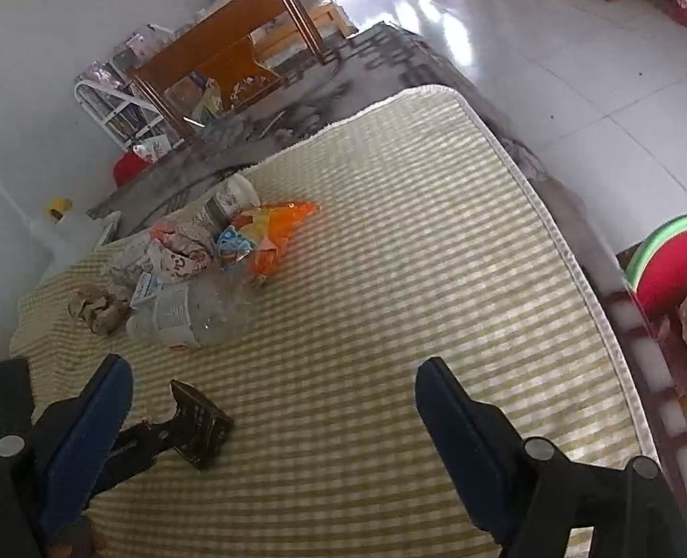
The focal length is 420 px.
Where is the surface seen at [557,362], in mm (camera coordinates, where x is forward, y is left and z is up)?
(227, -131, -51)

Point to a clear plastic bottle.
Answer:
[197,315]

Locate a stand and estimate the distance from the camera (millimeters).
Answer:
(200, 427), 304 millimeters

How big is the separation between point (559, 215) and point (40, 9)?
165.1cm

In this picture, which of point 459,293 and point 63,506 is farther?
point 459,293

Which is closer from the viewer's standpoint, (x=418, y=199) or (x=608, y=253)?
(x=608, y=253)

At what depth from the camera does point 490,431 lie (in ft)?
0.273

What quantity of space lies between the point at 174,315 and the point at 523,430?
28.8 cm

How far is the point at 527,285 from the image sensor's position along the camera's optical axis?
0.269 m

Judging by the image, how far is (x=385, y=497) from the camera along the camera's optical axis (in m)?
0.229

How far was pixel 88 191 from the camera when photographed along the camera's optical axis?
100.3 centimetres

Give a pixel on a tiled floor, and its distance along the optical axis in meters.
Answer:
(510, 19), 1.993 meters

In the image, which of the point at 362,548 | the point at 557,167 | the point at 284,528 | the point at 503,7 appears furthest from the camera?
the point at 503,7

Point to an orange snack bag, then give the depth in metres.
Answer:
(279,223), 0.384 metres

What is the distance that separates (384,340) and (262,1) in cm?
73.7

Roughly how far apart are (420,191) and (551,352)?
0.199 metres

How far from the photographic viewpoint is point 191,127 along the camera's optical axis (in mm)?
858

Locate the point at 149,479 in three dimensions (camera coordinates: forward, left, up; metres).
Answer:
(0.314, 0.164, -0.184)

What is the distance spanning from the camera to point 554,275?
261 millimetres

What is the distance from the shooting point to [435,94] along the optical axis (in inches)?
18.10

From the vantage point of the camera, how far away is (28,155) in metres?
0.816
